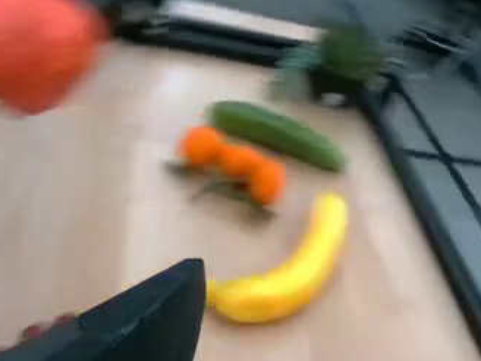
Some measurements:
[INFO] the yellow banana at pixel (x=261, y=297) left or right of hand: left
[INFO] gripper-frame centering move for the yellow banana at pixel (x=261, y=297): 48mm left, 141mm down
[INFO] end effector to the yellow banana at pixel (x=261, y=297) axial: 209mm
